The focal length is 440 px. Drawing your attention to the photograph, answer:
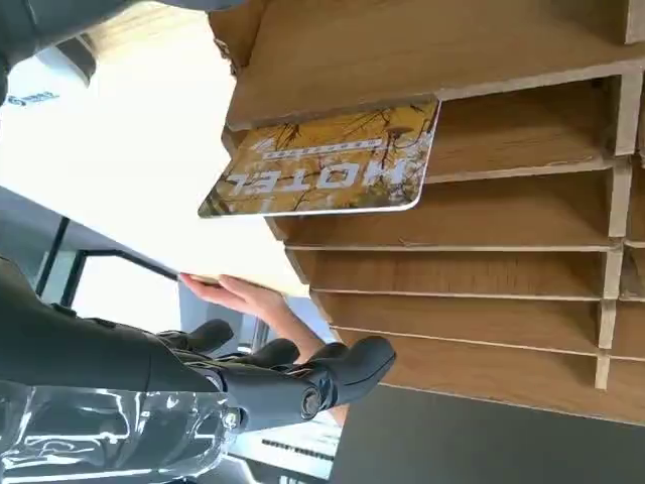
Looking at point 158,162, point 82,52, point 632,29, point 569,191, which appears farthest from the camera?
point 158,162

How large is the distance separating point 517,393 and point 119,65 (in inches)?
9.74

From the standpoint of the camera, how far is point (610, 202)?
0.12 meters

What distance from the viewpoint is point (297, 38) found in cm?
13.2

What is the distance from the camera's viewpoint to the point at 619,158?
10.7 centimetres

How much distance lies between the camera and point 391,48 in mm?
115

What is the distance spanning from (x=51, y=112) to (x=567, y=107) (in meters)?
0.30

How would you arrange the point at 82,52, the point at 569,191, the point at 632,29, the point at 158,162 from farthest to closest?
1. the point at 158,162
2. the point at 82,52
3. the point at 569,191
4. the point at 632,29

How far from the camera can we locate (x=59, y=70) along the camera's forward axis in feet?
0.66

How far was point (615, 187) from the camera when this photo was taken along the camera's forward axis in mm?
111

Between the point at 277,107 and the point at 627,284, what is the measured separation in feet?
0.38

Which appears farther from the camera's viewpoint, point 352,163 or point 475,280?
point 475,280

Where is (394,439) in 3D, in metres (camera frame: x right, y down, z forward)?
(0.046, 0.127, 0.283)

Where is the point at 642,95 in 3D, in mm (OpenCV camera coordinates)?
(75, -34, 108)

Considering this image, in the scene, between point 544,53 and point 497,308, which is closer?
point 544,53

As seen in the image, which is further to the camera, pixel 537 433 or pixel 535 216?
pixel 537 433

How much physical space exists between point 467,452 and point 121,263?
3.49 m

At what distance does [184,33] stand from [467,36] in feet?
0.47

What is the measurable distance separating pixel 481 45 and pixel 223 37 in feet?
0.25

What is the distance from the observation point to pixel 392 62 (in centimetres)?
11.3

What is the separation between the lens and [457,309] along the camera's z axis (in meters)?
0.17

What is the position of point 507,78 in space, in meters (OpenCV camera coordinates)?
(0.040, -0.036, 0.098)

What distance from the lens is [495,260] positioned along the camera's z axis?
15.5cm
